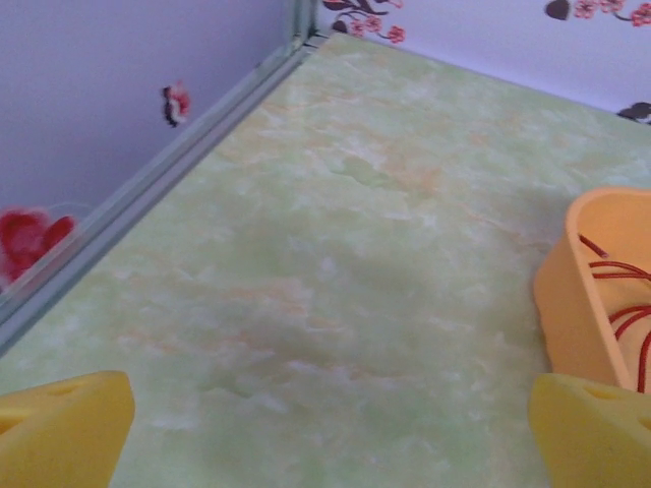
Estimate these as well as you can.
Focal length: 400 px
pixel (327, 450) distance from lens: 20 cm
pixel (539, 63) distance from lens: 44 cm
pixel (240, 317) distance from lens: 24 cm
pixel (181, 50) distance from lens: 36 cm
